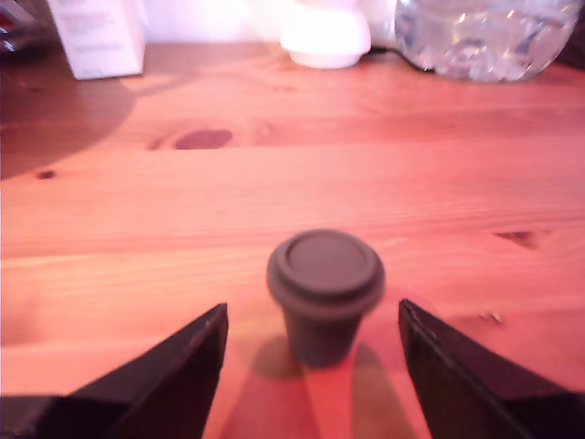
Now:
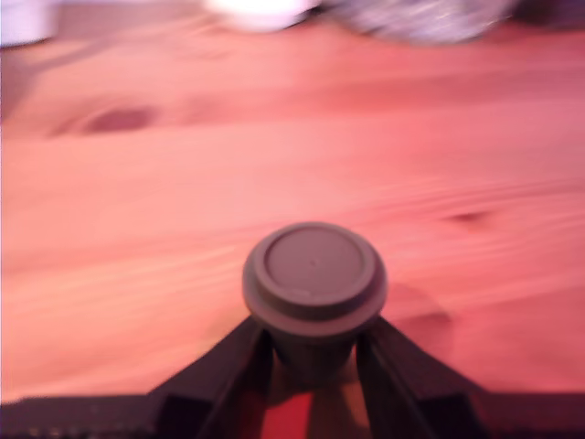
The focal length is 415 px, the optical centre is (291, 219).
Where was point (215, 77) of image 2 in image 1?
[284, 106]
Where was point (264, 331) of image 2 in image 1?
on the gripper
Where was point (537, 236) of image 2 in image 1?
out of view
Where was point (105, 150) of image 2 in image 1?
[187, 164]
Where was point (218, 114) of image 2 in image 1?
[286, 138]
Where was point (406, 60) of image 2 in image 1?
[468, 95]
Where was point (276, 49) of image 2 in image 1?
[342, 84]
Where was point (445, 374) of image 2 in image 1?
on the gripper
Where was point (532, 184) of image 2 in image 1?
out of view
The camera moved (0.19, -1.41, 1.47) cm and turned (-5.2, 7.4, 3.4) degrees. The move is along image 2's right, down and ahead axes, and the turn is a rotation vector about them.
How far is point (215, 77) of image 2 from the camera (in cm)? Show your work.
Match in image 1: (284, 106)
Lens distortion: small
Corrected for the turn = (284, 106) rotated by (5.2, -7.4, -3.4) degrees = (221, 65)
Parallax in y = 65 − 77 = -12 px
Pixels from centre = 65 − 219 = -154 px
Depth = (focal length × move down − pixels from centre × move ahead) ÷ parallax = (415 × (-1.41) − (-154) × 1.47) ÷ (-12) = (-585.15 − (-226.38)) ÷ (-12) = -358.77 ÷ (-12) = 29.9 cm
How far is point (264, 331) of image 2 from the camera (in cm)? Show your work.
Match in image 1: it moves with the camera, so can't triangulate
Depth ≈ 11.2 cm
